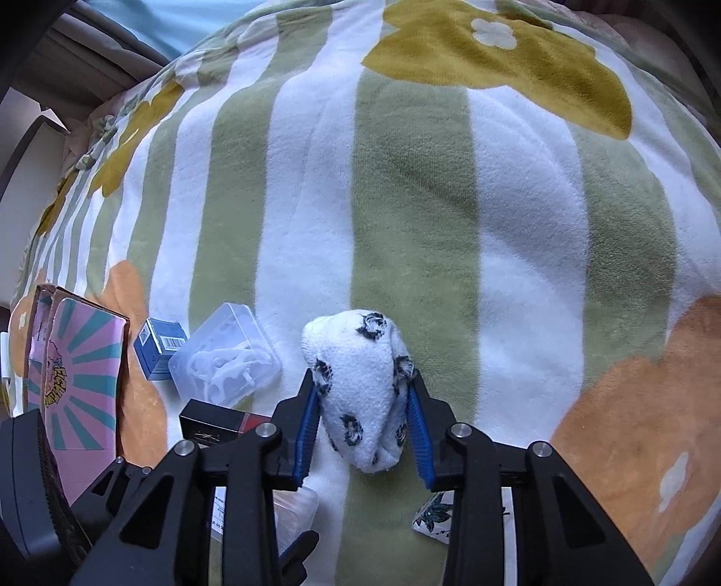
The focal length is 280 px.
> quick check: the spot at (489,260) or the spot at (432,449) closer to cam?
The spot at (432,449).
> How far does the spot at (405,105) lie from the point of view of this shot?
13.6 centimetres.
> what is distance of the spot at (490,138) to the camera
12.2 centimetres.
